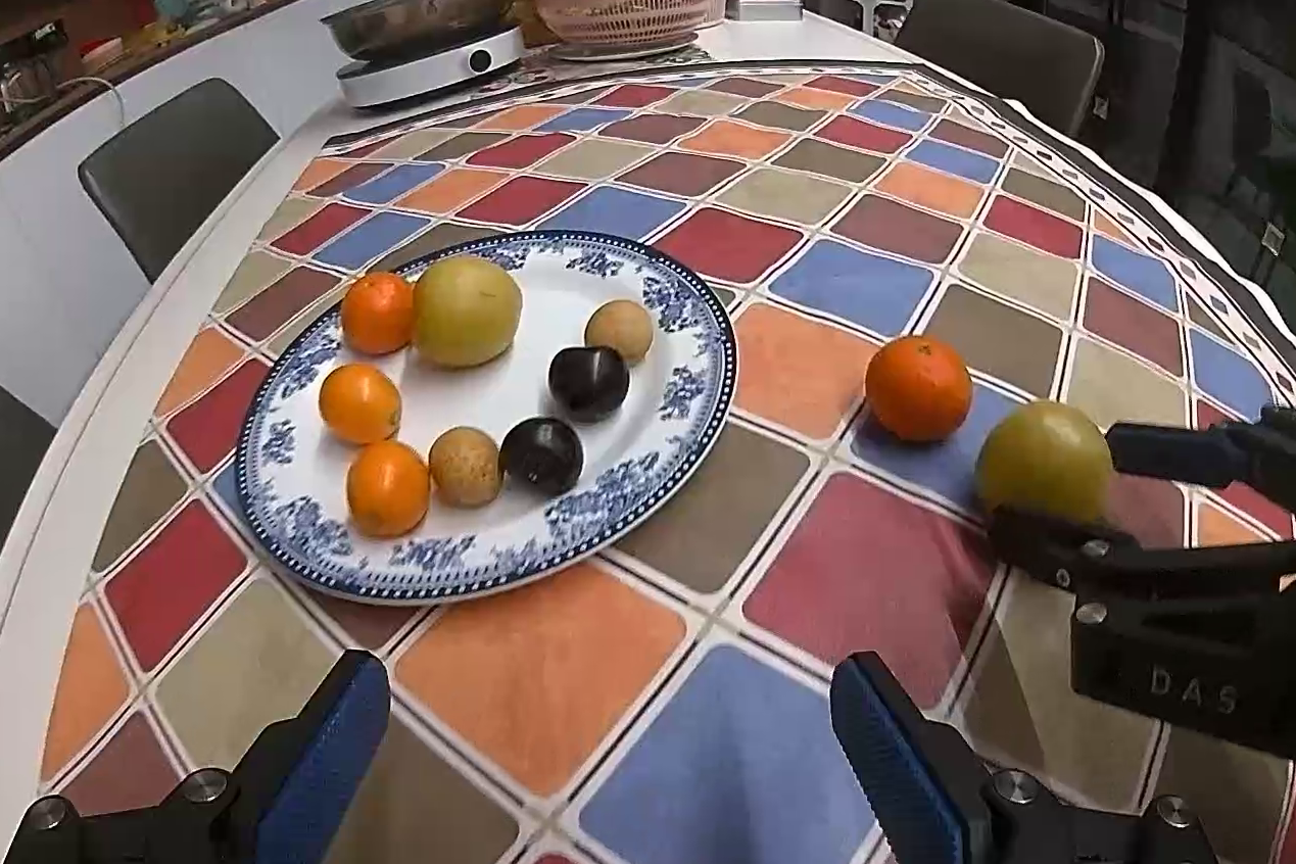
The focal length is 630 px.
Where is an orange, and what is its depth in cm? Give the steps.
Position in the image: (387, 484)
Endpoints: (388, 440), (388, 536)
Size in the image = 536 − 440 = 96 px
True size ≈ 3.3 cm
Depth = focal length × true size / size in the image = 630 × 3.3 / 96 = 21.7 cm
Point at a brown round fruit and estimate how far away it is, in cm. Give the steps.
Position in the image: (466, 471)
Endpoints: (459, 427), (470, 507)
Size in the image = √((470 − 459)² + (507 − 427)²) = 81 px
True size ≈ 2.7 cm
Depth = focal length × true size / size in the image = 630 × 2.7 / 81 = 21.0 cm
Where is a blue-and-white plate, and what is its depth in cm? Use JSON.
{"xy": [642, 452], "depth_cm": 21.3}
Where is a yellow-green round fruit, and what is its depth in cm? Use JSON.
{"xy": [466, 300], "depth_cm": 23.9}
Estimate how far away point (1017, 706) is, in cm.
14.7
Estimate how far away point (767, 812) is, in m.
0.144
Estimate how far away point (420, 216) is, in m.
0.394
